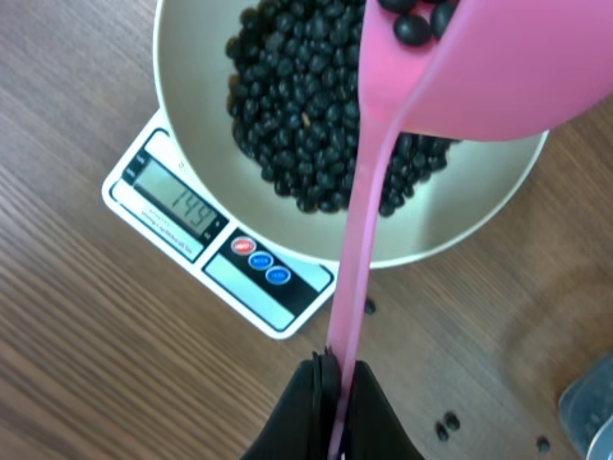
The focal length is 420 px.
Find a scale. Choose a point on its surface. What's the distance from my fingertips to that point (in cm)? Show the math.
Where the fingertips would meet: pixel (334, 381), depth ≈ 9.5 cm
Scale: pixel (276, 288), depth ≈ 26.7 cm
Forward = object depth - fingertip depth = 26.7 - 9.5 = 17.2 cm
Right of the fingertips ≈ -3.8 cm
Down from the fingertips ≈ 0.3 cm
Straight-line distance = √(forward² + right² + down²) = √(17.2² + (-3.8)² + 0.3²) = 17.6 cm
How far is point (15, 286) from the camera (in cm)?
27.6
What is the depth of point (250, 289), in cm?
26.7
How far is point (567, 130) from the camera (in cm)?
28.1
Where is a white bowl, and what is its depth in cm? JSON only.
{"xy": [469, 191], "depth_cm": 20.3}
